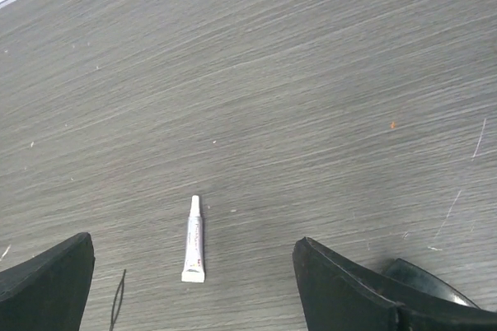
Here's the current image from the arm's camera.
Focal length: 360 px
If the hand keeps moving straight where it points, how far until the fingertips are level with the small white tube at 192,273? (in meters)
0.060 m

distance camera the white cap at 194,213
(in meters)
0.299 m

